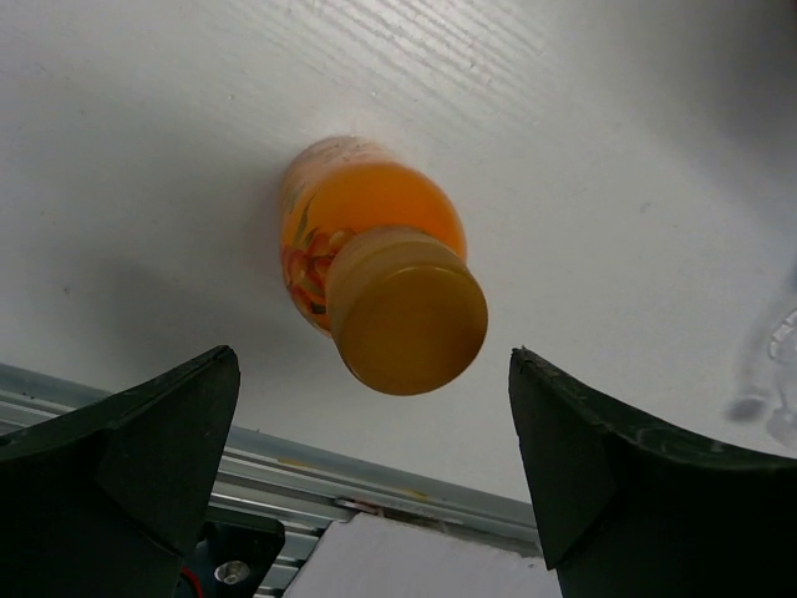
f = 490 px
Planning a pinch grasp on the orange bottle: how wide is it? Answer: Approx. 5.8cm.
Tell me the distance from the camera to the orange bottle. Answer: Approx. 12.5cm.
